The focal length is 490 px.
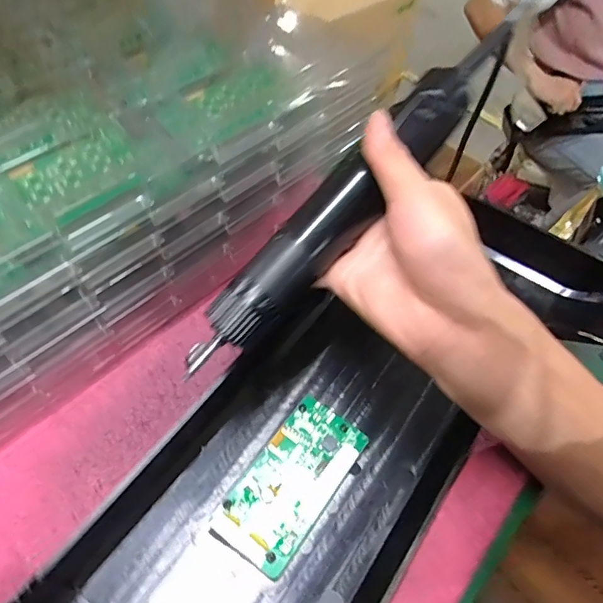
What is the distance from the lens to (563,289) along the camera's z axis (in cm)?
38.0

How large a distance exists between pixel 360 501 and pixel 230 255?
0.611ft

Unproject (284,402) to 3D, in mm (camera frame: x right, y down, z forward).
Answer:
(-11, 66, 320)

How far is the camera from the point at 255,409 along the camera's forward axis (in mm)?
315

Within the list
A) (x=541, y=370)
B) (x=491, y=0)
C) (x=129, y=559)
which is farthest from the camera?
(x=491, y=0)

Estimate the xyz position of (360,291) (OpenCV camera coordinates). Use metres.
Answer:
(0.031, -0.005, 0.258)

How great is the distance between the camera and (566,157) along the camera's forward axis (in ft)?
3.95

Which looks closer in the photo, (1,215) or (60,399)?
(1,215)

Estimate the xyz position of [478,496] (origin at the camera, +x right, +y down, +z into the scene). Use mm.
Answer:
(107, 118, 297)

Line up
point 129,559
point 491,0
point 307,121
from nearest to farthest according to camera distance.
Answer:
point 129,559 < point 307,121 < point 491,0

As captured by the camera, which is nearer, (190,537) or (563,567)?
(190,537)

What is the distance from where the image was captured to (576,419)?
0.25m

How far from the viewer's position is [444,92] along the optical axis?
0.888ft

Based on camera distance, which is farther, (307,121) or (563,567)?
(563,567)

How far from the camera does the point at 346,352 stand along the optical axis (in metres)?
0.34

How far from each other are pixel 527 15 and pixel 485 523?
123.8cm

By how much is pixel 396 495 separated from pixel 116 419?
0.18 meters

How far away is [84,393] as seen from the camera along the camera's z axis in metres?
0.32

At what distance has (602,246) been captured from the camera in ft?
2.40

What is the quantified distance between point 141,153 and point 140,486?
7.93 inches

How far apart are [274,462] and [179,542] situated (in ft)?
0.22

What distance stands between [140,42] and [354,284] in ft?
0.91

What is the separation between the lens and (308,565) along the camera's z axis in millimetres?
267
